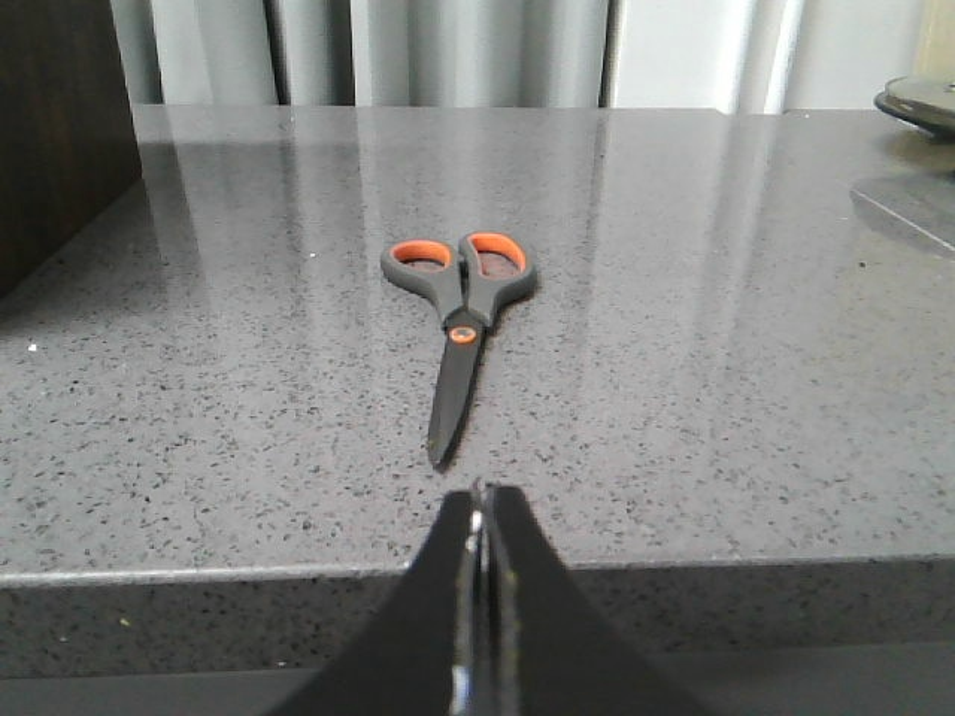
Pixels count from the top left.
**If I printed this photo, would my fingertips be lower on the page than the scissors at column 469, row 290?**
yes

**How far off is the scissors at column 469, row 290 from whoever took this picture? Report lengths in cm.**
35.0 centimeters

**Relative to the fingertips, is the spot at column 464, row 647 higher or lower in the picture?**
lower

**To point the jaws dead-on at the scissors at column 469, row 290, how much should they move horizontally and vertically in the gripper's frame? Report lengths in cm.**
left: 0.4 centimeters / down: 2.8 centimeters

